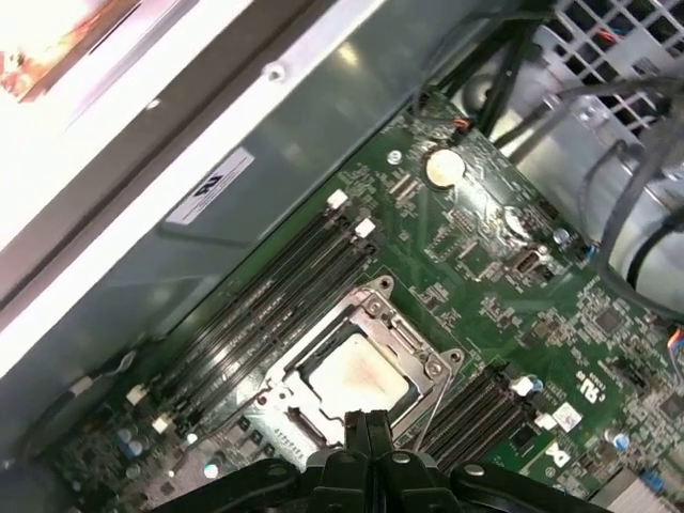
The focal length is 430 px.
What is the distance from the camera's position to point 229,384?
235mm

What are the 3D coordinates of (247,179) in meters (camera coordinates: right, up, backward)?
(-0.031, 0.028, -0.143)

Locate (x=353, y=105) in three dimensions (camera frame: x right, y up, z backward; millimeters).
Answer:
(5, 61, -167)

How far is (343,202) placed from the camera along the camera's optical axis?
0.754 ft

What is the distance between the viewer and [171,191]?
8.6cm

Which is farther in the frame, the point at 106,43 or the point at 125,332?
the point at 106,43

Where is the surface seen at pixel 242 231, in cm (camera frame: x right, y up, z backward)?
(-4.4, 1.3, -19.2)

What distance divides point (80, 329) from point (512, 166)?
0.217 metres

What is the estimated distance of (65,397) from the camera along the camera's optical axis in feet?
0.620

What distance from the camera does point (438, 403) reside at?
0.230m

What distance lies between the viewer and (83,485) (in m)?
0.232

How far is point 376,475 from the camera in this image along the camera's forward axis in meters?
0.113

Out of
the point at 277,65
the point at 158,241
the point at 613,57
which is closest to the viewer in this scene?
the point at 277,65

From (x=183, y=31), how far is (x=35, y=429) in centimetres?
23.0

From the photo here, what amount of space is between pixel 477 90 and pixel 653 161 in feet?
0.369

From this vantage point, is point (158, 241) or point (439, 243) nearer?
point (158, 241)

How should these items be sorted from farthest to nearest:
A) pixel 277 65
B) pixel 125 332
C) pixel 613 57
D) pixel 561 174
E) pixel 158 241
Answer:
1. pixel 561 174
2. pixel 613 57
3. pixel 125 332
4. pixel 158 241
5. pixel 277 65

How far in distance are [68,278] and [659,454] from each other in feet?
0.952

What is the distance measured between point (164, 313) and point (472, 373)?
0.543ft

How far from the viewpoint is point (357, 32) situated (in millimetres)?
87

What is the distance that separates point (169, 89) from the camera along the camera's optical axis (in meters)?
0.084

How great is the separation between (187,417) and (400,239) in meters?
0.152

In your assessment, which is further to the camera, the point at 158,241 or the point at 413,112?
the point at 413,112
